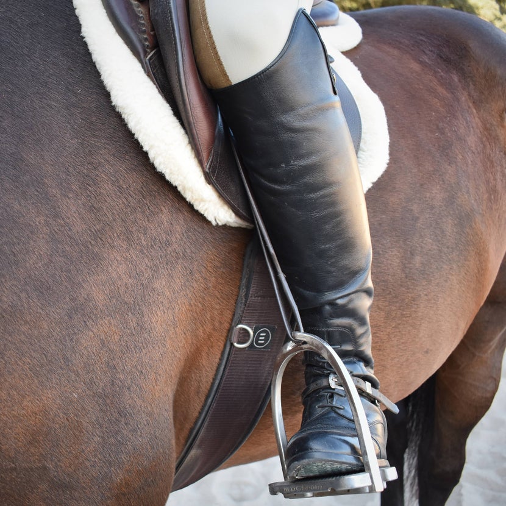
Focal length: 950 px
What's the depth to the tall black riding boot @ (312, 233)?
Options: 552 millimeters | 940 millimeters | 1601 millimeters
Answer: 940 millimeters
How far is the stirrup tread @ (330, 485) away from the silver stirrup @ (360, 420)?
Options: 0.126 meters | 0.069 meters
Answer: 0.069 meters
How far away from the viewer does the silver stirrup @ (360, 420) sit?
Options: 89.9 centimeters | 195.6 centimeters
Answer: 89.9 centimeters
